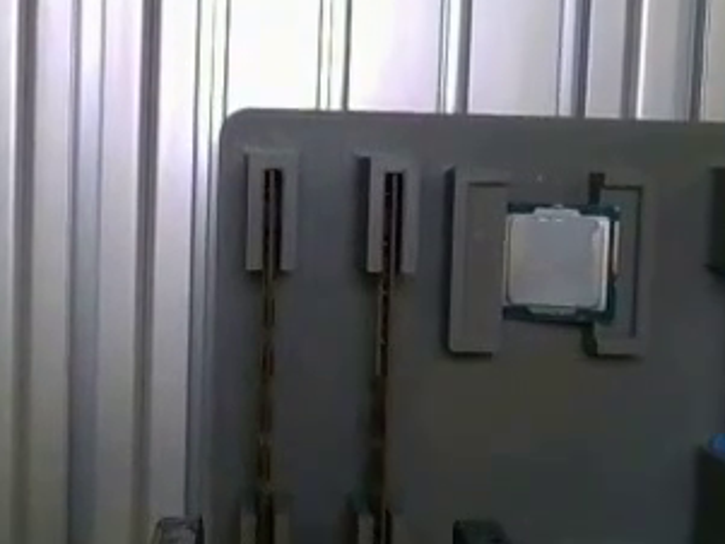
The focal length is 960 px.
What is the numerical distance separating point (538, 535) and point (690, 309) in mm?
89

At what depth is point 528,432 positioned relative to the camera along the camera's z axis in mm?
319

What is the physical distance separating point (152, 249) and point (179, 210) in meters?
0.01

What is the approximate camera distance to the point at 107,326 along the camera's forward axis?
30.3 cm

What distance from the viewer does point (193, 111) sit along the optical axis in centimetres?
30.2

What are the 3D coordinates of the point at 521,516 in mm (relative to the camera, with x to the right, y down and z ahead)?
(51, 80, 321)

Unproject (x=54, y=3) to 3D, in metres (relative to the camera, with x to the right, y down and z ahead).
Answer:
(-0.098, -0.086, 0.293)

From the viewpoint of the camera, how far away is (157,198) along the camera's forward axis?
0.992 ft

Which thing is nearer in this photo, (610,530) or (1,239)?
(1,239)

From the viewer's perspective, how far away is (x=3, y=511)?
0.30 m

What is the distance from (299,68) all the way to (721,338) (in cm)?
16.4

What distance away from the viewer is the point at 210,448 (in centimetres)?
30.7

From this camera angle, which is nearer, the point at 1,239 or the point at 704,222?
the point at 1,239

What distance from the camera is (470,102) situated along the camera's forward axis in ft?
1.03

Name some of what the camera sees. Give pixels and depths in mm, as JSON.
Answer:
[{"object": "processor chip", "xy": [555, 263], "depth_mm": 308}, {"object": "grey holder", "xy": [502, 460], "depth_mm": 319}]

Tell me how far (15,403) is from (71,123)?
3.64 inches

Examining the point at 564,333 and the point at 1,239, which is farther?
the point at 564,333

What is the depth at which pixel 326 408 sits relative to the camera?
0.31 metres
